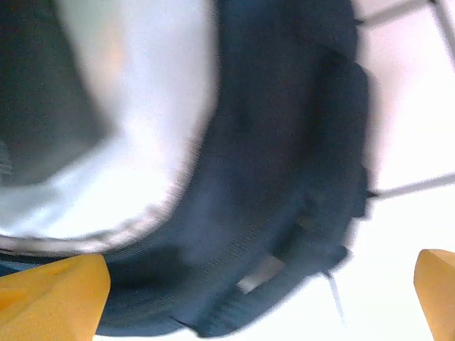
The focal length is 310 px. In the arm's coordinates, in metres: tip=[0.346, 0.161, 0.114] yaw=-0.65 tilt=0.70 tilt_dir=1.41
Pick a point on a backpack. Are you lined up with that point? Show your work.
Backpack: at (257, 222)
Spot straight below the gripper: (310, 239)
Error right in the picture ≈ -0.024 m
Error up in the picture ≈ 0.010 m
Picture right, in the arm's axes = (cos(yaw), sin(yaw)) = (cos(-0.65), sin(-0.65)) = (0.796, -0.605)
Picture up, in the arm's axes = (-sin(yaw), cos(yaw)) = (0.605, 0.796)
Move = error right × picture right + error up × picture up = -0.024 × (0.796, -0.605) + 0.010 × (0.605, 0.796) = (-0.013, 0.022) m
Target = tip + move = (0.346, 0.161) + (-0.013, 0.022) = (0.333, 0.183) m
Distance to move = √((-0.013)² + 0.022²) = 0.026 m
Lined up (within 0.02 m)? 0.026 ≥ 0.02, so no
